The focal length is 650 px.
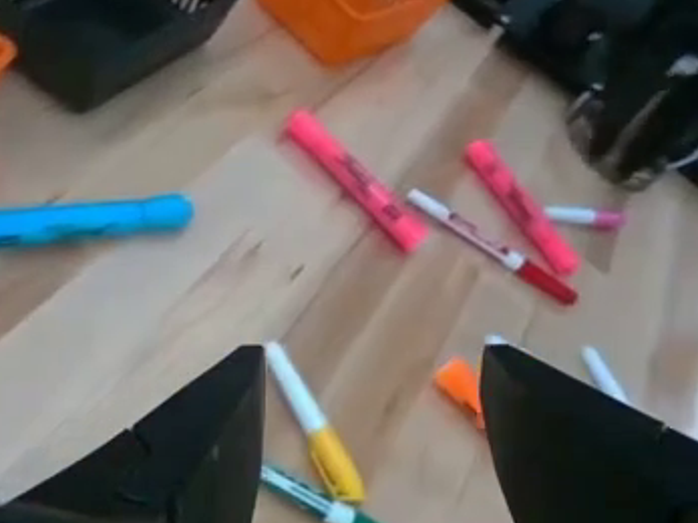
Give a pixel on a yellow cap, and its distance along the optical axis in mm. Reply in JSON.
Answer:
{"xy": [334, 469], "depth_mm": 303}

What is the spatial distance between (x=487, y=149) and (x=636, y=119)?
4.86 inches

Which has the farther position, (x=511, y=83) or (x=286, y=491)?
(x=511, y=83)

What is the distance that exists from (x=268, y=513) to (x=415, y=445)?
90 millimetres

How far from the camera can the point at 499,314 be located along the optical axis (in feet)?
1.392

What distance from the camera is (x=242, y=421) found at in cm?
8.3

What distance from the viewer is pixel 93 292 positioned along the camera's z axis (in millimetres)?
310

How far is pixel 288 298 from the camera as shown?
14.12 inches

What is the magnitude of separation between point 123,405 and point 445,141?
32.4cm

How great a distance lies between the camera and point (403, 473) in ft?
1.076

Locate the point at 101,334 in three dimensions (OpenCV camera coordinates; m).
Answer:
(-0.116, 0.034, 0.299)

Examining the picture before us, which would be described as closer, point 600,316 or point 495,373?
point 495,373

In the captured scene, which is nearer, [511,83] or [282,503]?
[282,503]

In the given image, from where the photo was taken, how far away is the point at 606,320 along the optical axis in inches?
18.42

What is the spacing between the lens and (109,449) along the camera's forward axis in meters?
0.068

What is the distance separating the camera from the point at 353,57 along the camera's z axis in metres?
0.506

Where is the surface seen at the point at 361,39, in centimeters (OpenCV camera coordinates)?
(0.8, -16.4, 48.2)

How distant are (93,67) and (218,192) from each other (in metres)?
0.096

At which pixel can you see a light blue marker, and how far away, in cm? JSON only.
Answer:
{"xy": [65, 226], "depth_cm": 30.7}
